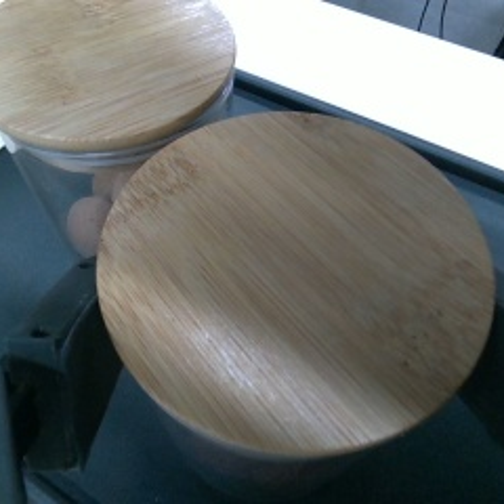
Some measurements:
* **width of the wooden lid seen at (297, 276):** 5.3 centimetres.
